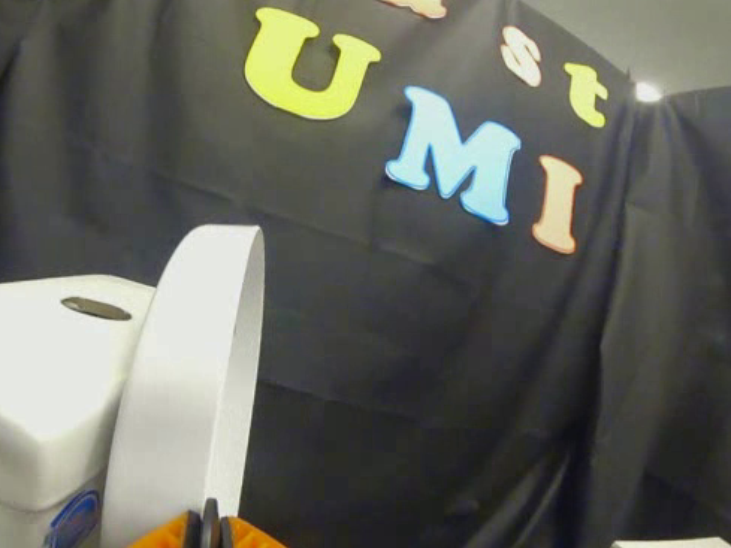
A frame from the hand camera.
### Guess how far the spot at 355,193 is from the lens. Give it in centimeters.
About 104.0 cm.

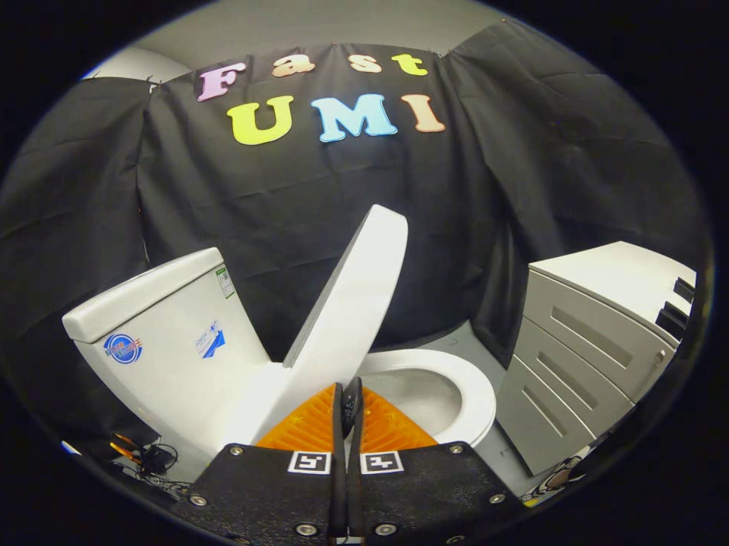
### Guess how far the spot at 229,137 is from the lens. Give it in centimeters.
About 82.3 cm.

